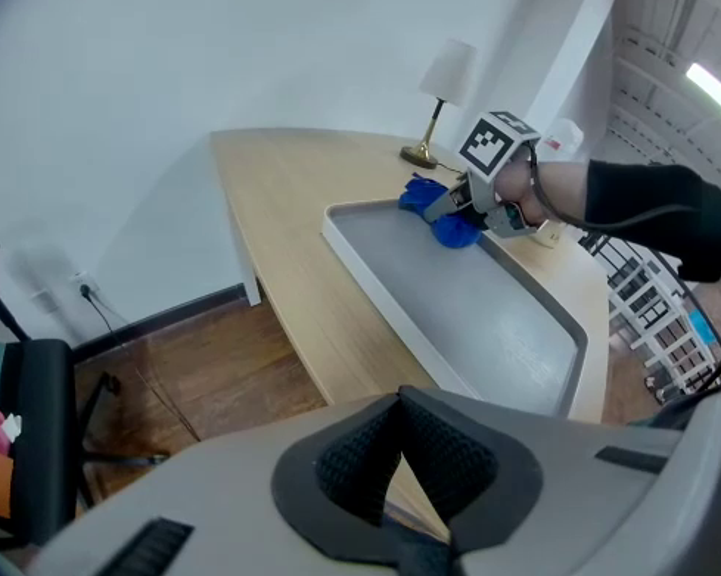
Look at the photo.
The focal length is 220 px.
point [245, 143] further from lens than point [552, 115]
No.
Which of these two is further from the camera: point [289, 183], point [305, 109]?
point [305, 109]
Work out how far point [236, 139] is from point [552, 115]. Report lengths in centimeters. Number only.
180.7
Compute the norm of the vector from point [218, 262] to point [289, 183]. Report lengths in centimeters. Number only.
64.8
Let me know the depth of point [218, 262]. Report lengths in centimeters. Number only.
84.0
Estimate how far point [245, 143] lies from point [454, 96] in the physical scene. Report lengths in centimeters. Number only.
56.4
